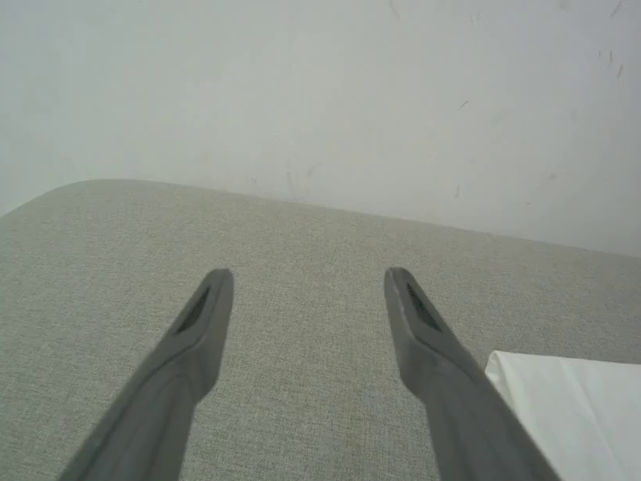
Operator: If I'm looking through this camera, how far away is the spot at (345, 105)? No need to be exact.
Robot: About 21 in
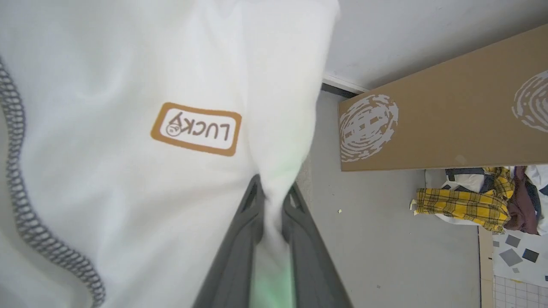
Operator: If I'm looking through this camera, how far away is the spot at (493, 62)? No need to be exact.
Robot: About 16 in
